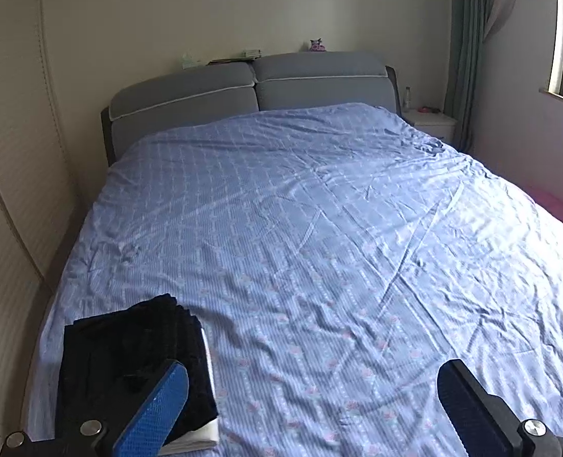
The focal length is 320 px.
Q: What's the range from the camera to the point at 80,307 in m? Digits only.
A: 0.697
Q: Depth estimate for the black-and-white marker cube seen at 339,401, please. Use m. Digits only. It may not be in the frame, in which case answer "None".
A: None
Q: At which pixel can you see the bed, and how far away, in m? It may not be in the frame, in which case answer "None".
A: 341,260, 0.735 metres
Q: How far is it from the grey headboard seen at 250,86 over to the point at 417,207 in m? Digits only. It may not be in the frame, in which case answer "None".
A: 1.335
